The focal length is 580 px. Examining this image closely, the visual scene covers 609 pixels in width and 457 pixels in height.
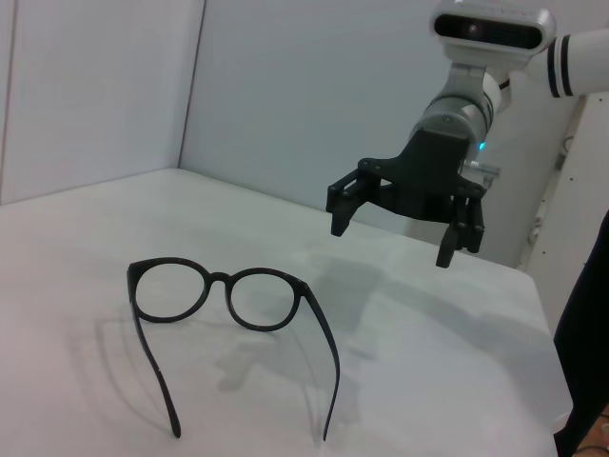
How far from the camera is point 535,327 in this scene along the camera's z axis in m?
0.646

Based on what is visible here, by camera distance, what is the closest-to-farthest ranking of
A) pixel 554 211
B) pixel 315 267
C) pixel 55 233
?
pixel 55 233 < pixel 315 267 < pixel 554 211

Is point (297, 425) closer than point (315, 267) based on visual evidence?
Yes

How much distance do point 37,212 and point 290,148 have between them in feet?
1.324

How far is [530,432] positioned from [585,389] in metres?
0.720

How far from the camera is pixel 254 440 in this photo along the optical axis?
1.160 ft

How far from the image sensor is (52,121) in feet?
2.114

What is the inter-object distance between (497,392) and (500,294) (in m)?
0.266

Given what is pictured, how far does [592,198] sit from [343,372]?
154.3cm

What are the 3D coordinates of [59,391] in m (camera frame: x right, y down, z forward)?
(-0.145, 0.098, 0.355)

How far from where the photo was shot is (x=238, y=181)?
94.4 cm

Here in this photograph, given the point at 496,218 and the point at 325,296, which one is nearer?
the point at 325,296

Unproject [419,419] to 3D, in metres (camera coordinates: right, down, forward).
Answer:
(0.086, 0.134, 0.416)

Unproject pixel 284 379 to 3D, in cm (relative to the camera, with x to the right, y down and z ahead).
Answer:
(-1.1, 10.9, 42.5)

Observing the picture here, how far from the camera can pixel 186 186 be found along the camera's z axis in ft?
2.857

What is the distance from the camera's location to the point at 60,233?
1.916 feet

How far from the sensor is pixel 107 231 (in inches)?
24.41

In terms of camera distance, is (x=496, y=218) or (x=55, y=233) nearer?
(x=55, y=233)

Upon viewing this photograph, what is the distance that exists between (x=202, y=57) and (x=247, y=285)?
478 millimetres

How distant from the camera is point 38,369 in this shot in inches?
14.60

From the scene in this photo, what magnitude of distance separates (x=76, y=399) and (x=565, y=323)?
0.964 meters

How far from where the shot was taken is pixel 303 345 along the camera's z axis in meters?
0.482

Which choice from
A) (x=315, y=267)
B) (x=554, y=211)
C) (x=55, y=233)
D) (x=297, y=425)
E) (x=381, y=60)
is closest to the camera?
(x=297, y=425)
